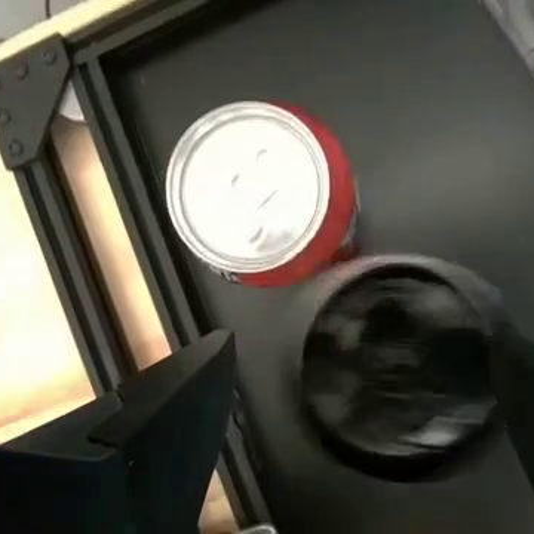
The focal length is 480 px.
With a tolerance of 2 centimeters, is the gripper pointed at the red can at (263, 189)? Reply YES or NO. NO
How far ahead, along the approach direction, is the red can at (263, 189) from the gripper fingers (centimeters)? Digits only. 6
